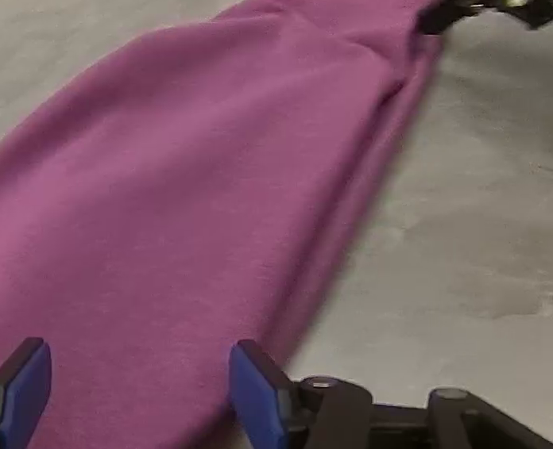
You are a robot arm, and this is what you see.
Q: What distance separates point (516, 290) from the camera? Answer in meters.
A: 0.202
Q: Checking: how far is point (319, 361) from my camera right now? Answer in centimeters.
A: 18.9
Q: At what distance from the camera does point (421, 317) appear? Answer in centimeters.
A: 19.8
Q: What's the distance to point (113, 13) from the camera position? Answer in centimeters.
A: 40.5
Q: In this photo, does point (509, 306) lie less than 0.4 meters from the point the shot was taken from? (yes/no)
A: Yes.
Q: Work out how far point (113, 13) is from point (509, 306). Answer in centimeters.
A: 34.1
